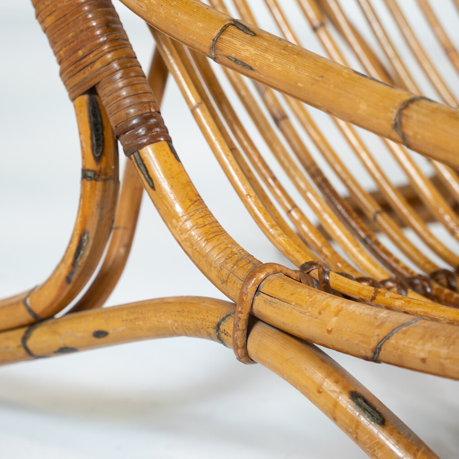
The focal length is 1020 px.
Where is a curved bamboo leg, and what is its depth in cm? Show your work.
Pixel: (124, 214)
Edge pixels: (97, 306), (163, 60)
Size in pixels = sqrt((163 - 97)^2 + (306 - 60)^2) = 255 px
Physical size ≈ 20.0 cm
Distance from the camera = focal length * physical size / size in pixels = 1020 * 20.0 / 255 = 80.0 cm
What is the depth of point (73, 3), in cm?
68.1
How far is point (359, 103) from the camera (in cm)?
56.3
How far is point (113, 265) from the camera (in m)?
0.795
